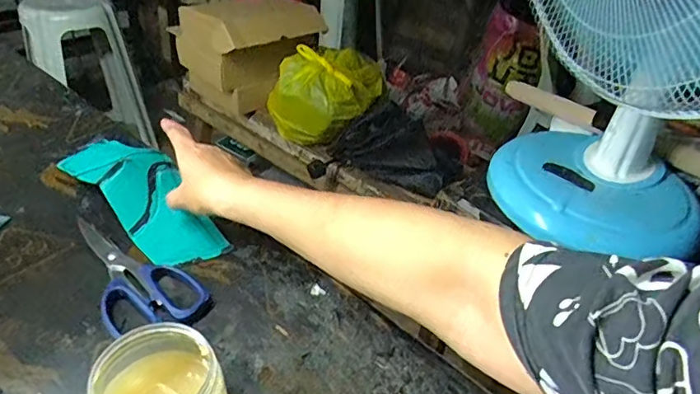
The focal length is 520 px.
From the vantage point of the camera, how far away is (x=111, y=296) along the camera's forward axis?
44.5 centimetres

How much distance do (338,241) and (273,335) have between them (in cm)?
11.2

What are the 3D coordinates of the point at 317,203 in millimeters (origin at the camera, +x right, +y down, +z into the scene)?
(-25, 5, 399)

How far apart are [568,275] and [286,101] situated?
909 millimetres

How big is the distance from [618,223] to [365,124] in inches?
22.50

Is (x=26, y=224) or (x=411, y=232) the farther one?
(x=26, y=224)

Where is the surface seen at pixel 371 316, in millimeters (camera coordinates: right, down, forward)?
(19, 104, 446)

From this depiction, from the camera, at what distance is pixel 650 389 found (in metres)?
0.215

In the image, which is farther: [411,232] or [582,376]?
[411,232]

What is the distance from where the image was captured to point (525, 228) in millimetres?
685

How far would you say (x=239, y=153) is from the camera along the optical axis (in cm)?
146.0

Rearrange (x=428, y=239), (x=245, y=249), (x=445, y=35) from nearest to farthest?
(x=428, y=239) < (x=245, y=249) < (x=445, y=35)

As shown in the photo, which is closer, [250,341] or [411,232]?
[411,232]

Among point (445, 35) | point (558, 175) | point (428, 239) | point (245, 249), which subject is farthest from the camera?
point (445, 35)

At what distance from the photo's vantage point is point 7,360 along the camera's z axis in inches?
15.68

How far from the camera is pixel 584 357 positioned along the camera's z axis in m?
0.242

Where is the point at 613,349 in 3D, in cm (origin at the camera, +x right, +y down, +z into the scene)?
(11.8, 6.8, 23.1)

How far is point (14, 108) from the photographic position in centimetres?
72.1

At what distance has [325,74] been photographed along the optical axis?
1112 millimetres

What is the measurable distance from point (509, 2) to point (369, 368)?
1.844 metres

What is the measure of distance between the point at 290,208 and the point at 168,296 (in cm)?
14.8

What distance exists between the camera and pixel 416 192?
41.05 inches

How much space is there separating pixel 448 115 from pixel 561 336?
2008mm
